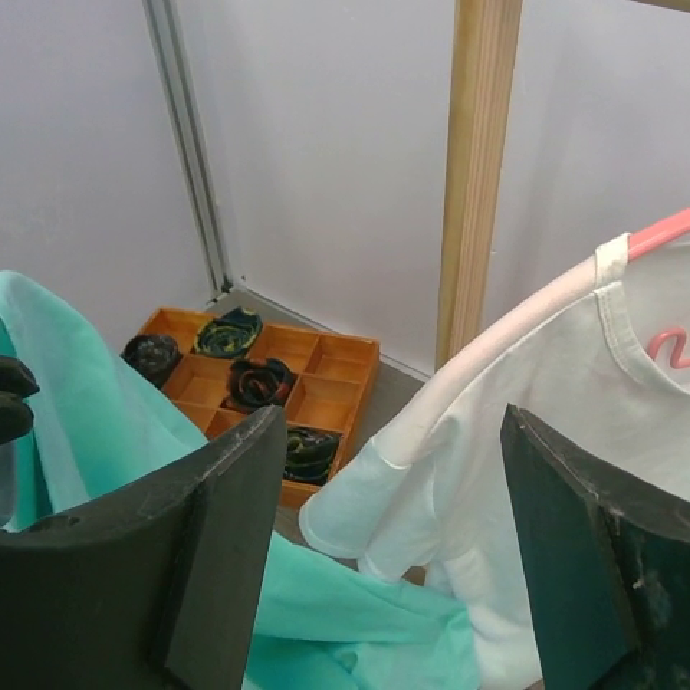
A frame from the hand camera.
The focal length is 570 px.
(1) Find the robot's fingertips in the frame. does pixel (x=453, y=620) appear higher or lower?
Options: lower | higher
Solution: lower
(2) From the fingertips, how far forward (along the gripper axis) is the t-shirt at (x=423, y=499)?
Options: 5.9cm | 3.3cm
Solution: 5.9cm
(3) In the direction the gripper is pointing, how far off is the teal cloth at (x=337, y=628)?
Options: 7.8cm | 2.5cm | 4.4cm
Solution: 2.5cm
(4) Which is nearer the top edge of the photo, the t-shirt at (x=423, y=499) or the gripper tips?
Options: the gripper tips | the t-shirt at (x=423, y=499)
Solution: the gripper tips
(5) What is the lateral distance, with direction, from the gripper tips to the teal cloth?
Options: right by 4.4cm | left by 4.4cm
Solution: left by 4.4cm
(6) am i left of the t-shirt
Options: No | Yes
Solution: Yes
